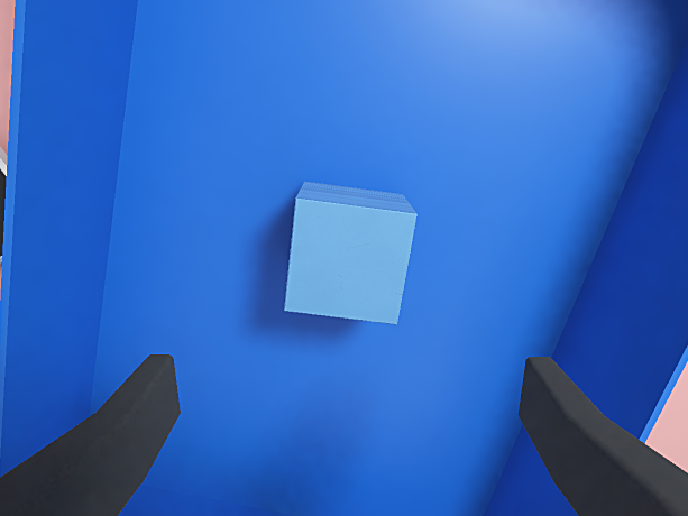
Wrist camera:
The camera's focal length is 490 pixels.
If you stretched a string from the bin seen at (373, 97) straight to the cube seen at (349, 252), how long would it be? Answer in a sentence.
The segment joining the bin seen at (373, 97) and the cube seen at (349, 252) has a length of 6.6cm.

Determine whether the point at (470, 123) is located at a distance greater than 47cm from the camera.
nope

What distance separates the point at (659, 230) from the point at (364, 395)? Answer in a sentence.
In the real scene, the point at (659, 230) and the point at (364, 395) are separated by 13.8cm, point to point.

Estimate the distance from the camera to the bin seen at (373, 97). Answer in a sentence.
The bin seen at (373, 97) has a depth from the camera of 18.9cm.

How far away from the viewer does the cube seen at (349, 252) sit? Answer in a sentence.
The range from the camera to the cube seen at (349, 252) is 16.5cm.

